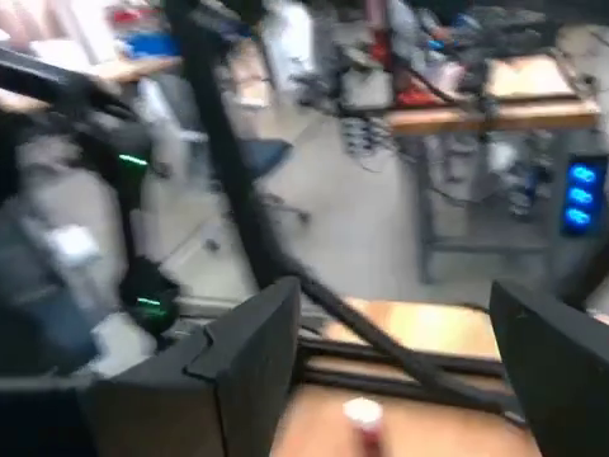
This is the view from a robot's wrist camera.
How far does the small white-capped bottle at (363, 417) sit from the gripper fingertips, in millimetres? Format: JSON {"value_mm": 383}
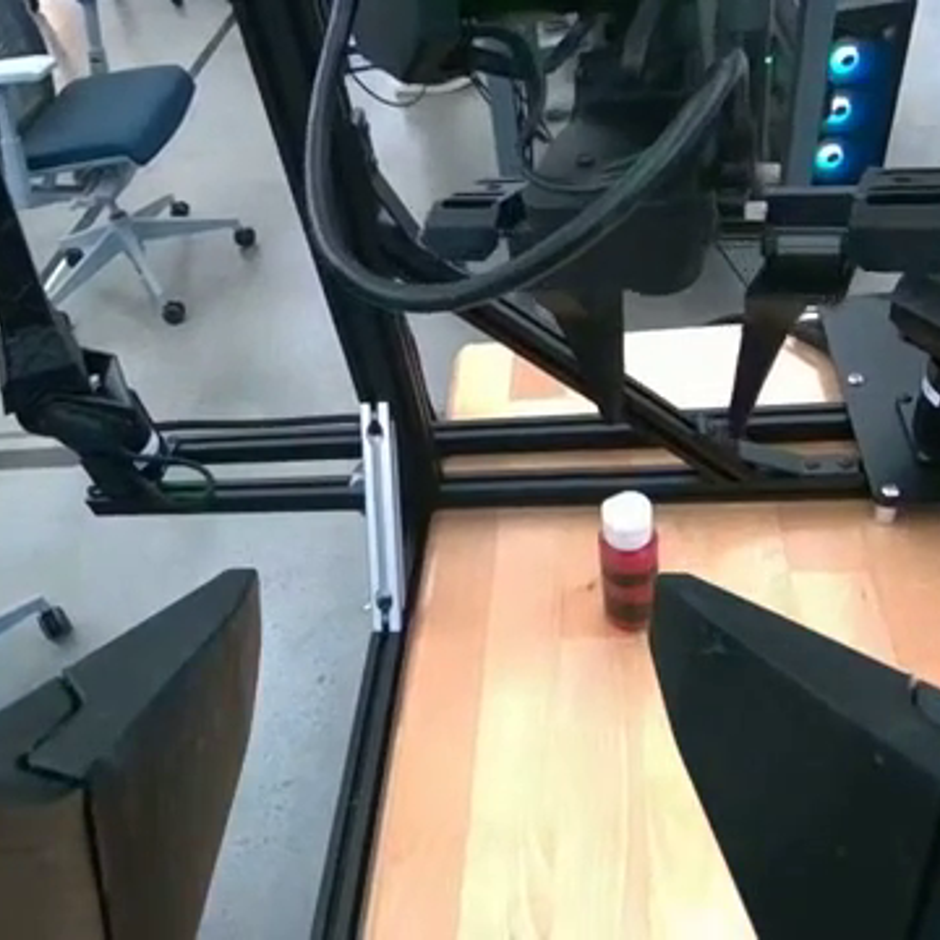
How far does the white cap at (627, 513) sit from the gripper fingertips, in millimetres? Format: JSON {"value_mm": 379}
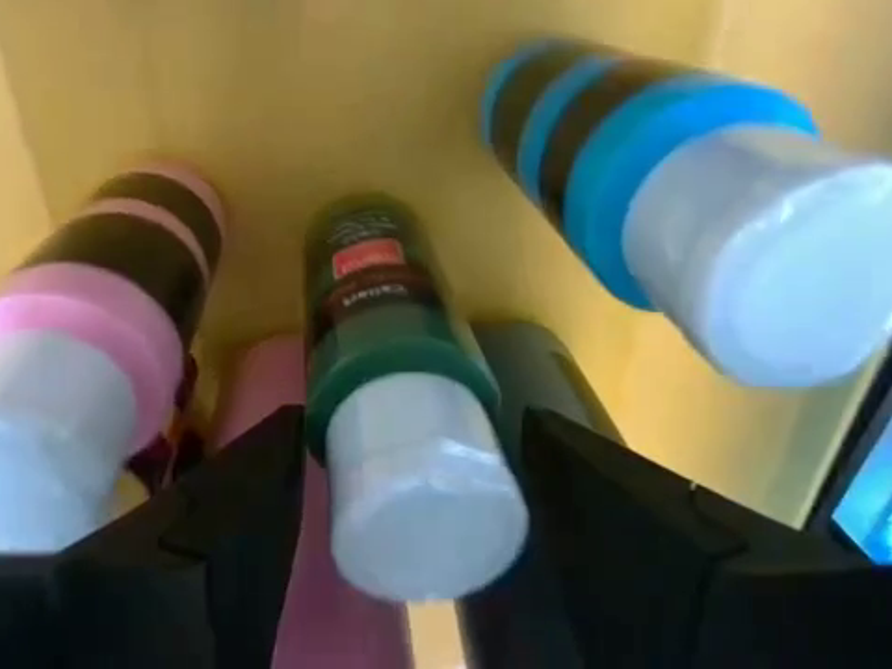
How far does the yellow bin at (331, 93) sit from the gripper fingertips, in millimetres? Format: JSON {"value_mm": 87}
